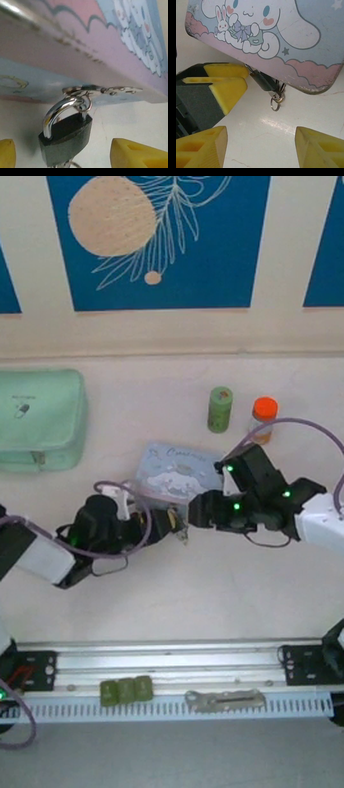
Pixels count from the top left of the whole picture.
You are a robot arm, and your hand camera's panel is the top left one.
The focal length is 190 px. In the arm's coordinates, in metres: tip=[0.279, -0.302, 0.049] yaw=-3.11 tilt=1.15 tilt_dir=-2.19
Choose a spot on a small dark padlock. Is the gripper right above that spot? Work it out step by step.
Small dark padlock: at (66, 136)
Where the gripper would land: (42, 148)
Offset right in the picture ≈ 0.011 m
Offset up in the picture ≈ 0.007 m
Picture right, in the arm's axes = (cos(yaw), sin(yaw)) = (cos(-3.11), sin(-3.11)) = (-1.000, -0.032)
Picture up, in the arm's axes = (-sin(yaw), cos(yaw)) = (0.032, -1.000)
Move = offset right · picture right + offset up · picture up = 0.011 · (-1.000, -0.032) + 0.007 · (0.032, -1.000) = (-0.011, -0.007) m
Target = tip + move = (0.279, -0.302) + (-0.011, -0.007) = (0.268, -0.309) m
Length of the move = √((-0.011)² + (-0.007)²) = 0.013 m
Lined up (within 0.02 m)? 0.013 < 0.02, so yes
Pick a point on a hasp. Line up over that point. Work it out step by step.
Hasp: at (100, 90)
Where the gripper would land: (42, 148)
Offset right in the picture ≈ 0.004 m
Offset up in the picture ≈ 0.027 m
Picture right, in the arm's axes = (cos(yaw), sin(yaw)) = (cos(-3.11), sin(-3.11)) = (-1.000, -0.032)
Picture up, in the arm's axes = (-sin(yaw), cos(yaw)) = (0.032, -1.000)
Move = offset right · picture right + offset up · picture up = 0.004 · (-1.000, -0.032) + 0.027 · (0.032, -1.000) = (-0.003, -0.027) m
Target = tip + move = (0.279, -0.302) + (-0.003, -0.027) = (0.276, -0.329) m
Length of the move = √((-0.003)² + (-0.027)²) = 0.027 m
Lined up before the move (within 0.02 m)? 0.027 ≥ 0.02, so no
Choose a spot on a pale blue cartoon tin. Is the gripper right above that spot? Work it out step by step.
Pale blue cartoon tin: at (49, 16)
Where the gripper would land: (42, 148)
Offset right in the picture ≈ -0.055 m (measured parallel to the ground, though from here the point appears right of the landing spot)
Offset up in the picture ≈ 0.025 m
Picture right, in the arm's axes = (cos(yaw), sin(yaw)) = (cos(-3.11), sin(-3.11)) = (-1.000, -0.032)
Picture up, in the arm's axes = (-sin(yaw), cos(yaw)) = (0.032, -1.000)
Move = offset right · picture right + offset up · picture up = -0.055 · (-1.000, -0.032) + 0.025 · (0.032, -1.000) = (0.056, -0.023) m
Target = tip + move = (0.279, -0.302) + (0.056, -0.023) = (0.335, -0.325) m
Length of the move = √(0.056² + (-0.023)²) = 0.061 m
Lined up (within 0.02 m)? 0.061 ≥ 0.02, so no
